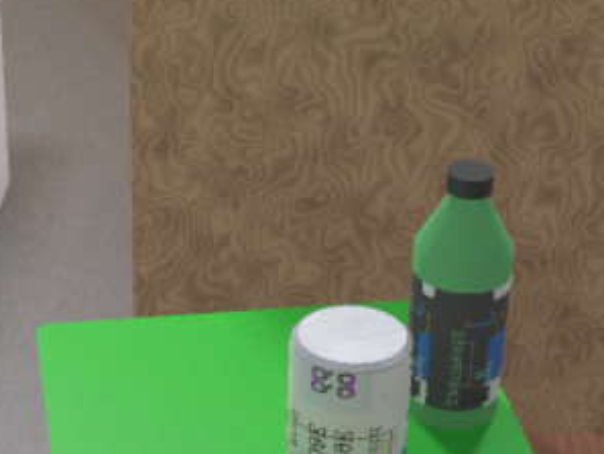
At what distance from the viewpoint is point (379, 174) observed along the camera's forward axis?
153.8 cm

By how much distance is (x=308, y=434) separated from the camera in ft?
3.68

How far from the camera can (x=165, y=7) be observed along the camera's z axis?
147.9 cm

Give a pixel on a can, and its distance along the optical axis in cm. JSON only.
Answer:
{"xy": [348, 408], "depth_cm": 110.1}

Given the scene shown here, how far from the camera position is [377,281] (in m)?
1.59

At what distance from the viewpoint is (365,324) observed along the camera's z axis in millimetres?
1130
